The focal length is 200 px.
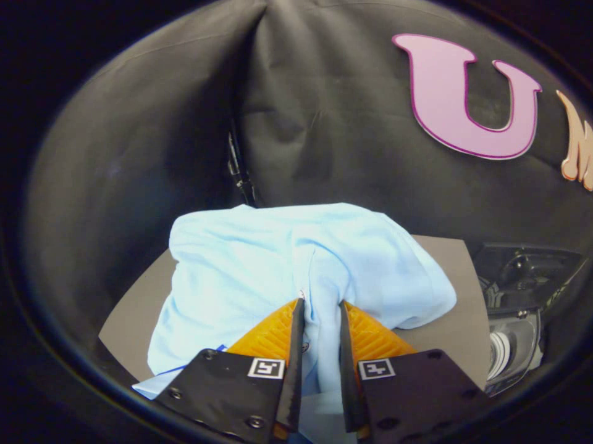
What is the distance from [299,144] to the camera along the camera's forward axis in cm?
40.8

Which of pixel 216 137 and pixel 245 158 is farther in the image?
pixel 245 158

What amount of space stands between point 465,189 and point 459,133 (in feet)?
0.484

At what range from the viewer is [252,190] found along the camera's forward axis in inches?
19.20

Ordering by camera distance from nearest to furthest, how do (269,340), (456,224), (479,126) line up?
(269,340)
(479,126)
(456,224)

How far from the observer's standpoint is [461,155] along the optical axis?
282 mm

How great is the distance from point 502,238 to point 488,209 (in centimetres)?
14.5

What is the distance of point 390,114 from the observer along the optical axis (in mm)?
301

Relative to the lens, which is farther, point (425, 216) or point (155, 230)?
point (425, 216)

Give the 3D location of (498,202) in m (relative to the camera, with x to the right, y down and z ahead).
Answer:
(0.461, -0.062, 0.292)

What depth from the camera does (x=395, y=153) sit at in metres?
0.349

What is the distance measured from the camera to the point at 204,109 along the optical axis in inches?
12.11

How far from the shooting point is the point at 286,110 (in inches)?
14.52

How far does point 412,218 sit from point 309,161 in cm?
28.7

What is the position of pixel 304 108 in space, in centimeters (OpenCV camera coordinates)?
(0.7, -26.9, 35.6)

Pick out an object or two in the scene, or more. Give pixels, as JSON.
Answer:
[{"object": "smooth matt tabletop", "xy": [457, 312]}]

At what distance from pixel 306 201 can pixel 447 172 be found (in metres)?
0.341

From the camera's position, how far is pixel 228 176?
0.435 meters
